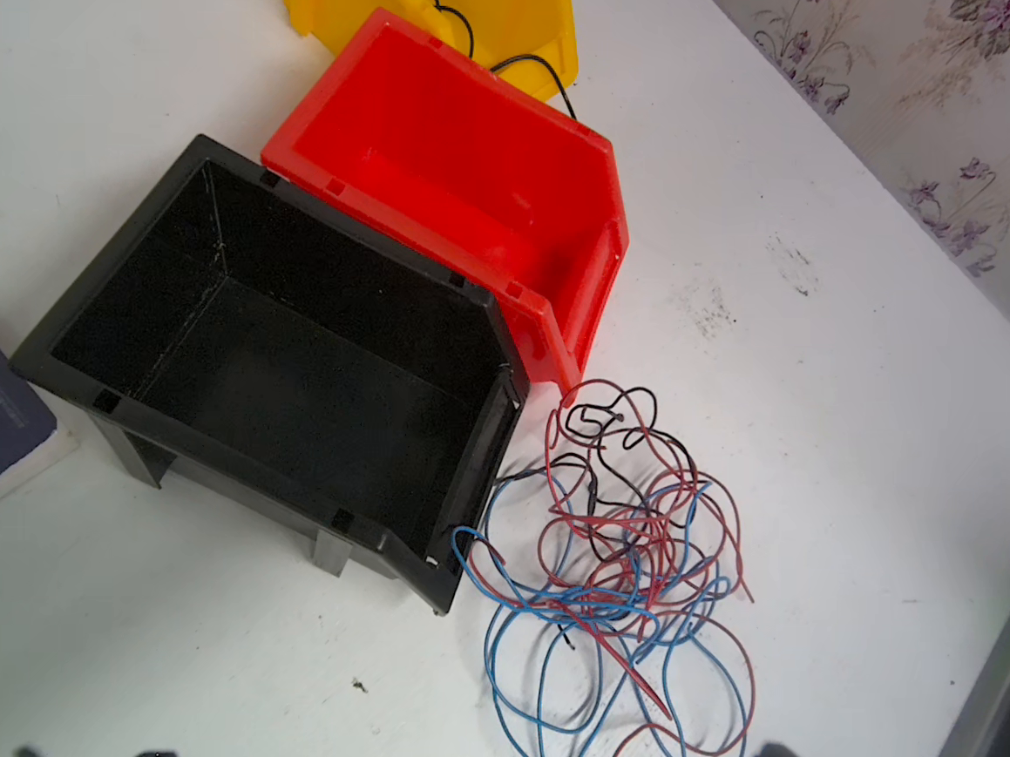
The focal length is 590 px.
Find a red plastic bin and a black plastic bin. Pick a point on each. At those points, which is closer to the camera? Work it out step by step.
Red plastic bin: at (409, 139), depth ≈ 35.5 cm
Black plastic bin: at (275, 354), depth ≈ 30.2 cm
Compare the depths: 30.2 < 35.5
Closer to the camera: black plastic bin
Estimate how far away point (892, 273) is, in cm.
47.3
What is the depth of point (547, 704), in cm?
28.3
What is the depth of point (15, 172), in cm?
30.0
